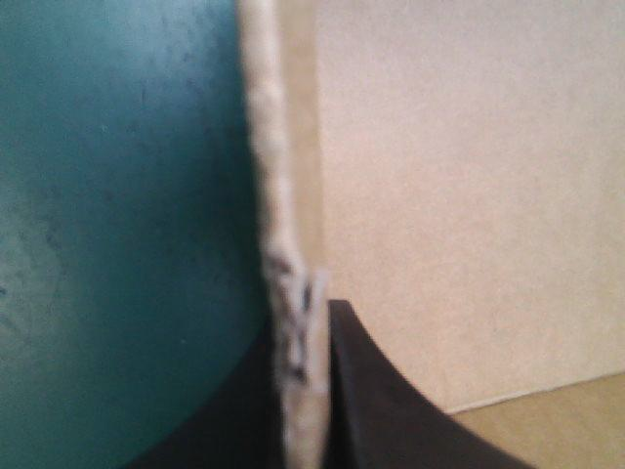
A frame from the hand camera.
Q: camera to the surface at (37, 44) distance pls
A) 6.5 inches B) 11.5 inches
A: A
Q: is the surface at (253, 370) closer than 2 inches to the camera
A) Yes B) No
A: B
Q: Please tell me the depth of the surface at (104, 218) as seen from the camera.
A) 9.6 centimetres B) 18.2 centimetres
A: B
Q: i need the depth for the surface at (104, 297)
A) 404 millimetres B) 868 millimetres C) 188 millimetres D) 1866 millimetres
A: C
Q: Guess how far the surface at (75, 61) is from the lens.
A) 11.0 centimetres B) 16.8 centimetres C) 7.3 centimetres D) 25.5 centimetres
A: B
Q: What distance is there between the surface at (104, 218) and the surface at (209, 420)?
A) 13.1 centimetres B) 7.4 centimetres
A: A
